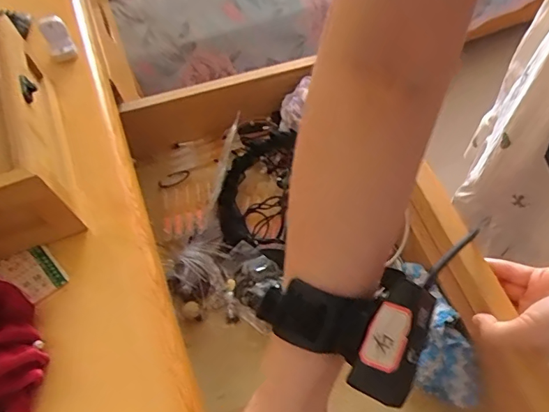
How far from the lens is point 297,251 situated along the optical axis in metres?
0.265

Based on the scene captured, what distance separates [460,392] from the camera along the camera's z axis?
32.9 cm

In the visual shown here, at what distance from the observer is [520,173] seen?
541 mm

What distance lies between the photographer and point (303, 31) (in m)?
1.128

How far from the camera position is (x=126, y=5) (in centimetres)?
102.1

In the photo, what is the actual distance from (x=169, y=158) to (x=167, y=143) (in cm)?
1.7

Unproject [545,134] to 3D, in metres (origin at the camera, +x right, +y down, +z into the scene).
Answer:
(0.300, -0.079, 0.477)

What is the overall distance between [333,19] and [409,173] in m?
0.092

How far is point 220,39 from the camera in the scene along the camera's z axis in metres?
1.089

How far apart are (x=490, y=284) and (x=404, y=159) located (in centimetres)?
15.8

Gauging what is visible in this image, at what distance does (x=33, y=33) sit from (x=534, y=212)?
1.975ft

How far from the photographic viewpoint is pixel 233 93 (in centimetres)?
54.7

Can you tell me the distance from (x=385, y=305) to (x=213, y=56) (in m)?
0.934

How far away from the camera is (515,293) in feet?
1.079

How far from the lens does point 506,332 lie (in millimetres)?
288

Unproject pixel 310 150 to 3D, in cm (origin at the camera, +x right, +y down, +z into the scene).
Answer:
(2.2, -3.0, 26.4)

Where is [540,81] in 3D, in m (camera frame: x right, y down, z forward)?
(0.298, -0.138, 0.490)
